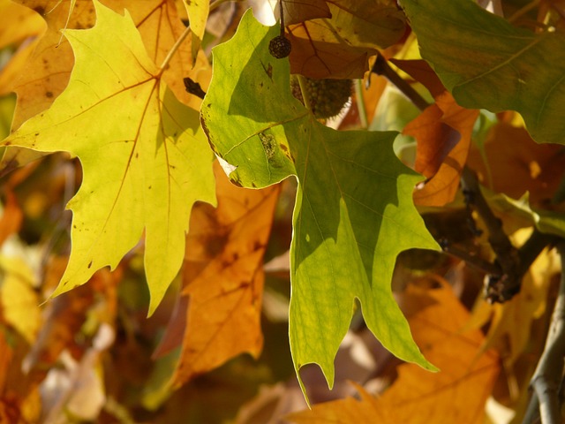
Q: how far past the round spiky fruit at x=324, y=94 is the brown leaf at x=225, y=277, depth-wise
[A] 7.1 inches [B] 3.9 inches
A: B
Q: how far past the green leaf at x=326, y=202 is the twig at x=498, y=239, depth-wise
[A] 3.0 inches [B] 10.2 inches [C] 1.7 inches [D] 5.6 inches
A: A
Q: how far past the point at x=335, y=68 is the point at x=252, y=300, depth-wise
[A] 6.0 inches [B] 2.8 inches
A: A
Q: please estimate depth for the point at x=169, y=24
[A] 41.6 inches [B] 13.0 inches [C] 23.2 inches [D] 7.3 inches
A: C
